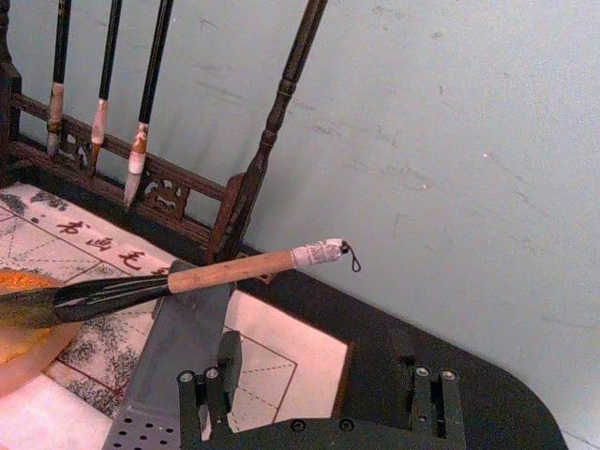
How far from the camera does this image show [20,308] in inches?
8.71

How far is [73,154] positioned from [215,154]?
0.489ft

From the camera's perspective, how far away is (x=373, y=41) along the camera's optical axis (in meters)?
0.349

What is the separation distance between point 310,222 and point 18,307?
287 millimetres

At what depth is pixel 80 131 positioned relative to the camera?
0.325m

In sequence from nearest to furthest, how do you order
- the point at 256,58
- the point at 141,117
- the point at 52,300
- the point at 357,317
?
1. the point at 52,300
2. the point at 141,117
3. the point at 256,58
4. the point at 357,317

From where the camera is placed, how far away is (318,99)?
0.383 m

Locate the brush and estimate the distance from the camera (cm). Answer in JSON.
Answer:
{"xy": [215, 274], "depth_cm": 23.4}

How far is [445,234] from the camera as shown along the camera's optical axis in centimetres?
39.6

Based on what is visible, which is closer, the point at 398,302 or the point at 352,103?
the point at 352,103

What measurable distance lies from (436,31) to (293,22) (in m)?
0.135

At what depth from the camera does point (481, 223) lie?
383mm

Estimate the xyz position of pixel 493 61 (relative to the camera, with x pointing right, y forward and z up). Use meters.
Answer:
(0.176, 0.329, 0.147)

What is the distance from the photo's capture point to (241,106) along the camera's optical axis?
1.340 feet

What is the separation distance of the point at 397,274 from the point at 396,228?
2.24 inches

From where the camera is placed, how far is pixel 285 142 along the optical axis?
40.8 cm

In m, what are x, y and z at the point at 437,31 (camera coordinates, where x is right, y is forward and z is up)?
(0.126, 0.332, 0.176)

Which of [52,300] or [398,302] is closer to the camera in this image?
[52,300]
